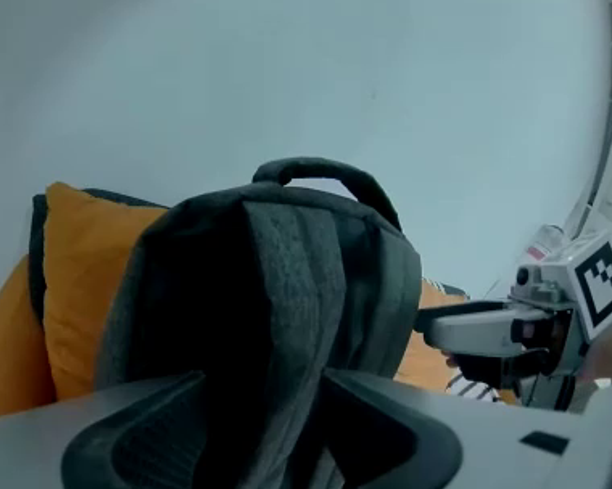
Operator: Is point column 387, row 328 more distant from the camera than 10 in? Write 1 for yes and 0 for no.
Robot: 0
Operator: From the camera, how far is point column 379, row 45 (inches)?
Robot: 11.9 in
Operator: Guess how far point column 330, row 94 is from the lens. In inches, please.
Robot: 12.4 in
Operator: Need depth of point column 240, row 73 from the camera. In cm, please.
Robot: 24.7 cm
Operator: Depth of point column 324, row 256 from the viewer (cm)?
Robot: 13.8 cm
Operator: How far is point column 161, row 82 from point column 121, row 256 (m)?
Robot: 0.200 m
